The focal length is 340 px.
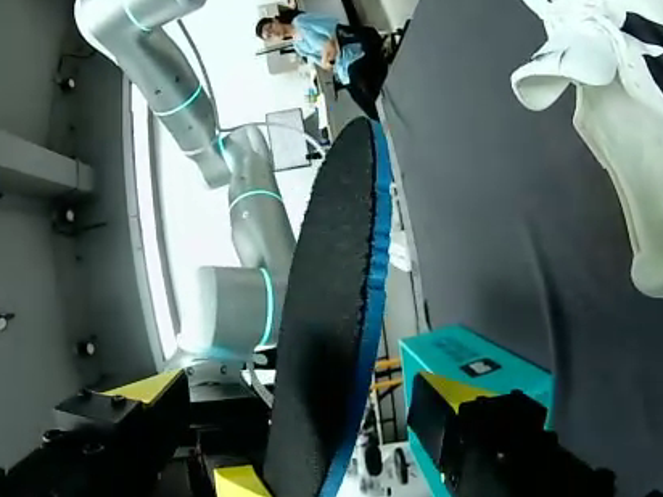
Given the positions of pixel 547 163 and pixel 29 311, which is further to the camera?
pixel 29 311

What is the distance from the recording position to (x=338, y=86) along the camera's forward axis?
2.505 metres

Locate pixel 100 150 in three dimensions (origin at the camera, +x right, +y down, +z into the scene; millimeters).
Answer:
(-2279, -992, 2719)

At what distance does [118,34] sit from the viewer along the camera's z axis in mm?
319

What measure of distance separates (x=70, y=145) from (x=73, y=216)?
74.3 centimetres

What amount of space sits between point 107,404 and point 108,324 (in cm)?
346.9

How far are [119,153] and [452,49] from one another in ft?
10.713

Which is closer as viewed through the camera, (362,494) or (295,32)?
(295,32)

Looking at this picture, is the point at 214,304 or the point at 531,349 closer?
the point at 214,304

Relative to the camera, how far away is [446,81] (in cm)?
54.0

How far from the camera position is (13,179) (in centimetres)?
160.0

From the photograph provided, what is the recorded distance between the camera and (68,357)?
88.85 inches

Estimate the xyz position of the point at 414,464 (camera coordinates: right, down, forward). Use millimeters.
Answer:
(732, 1792, 2378)

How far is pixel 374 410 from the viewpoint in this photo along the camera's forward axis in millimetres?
2829

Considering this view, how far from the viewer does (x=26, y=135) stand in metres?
1.884

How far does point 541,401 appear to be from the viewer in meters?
0.366

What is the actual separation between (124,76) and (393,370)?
157.82 inches

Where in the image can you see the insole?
(330, 319)
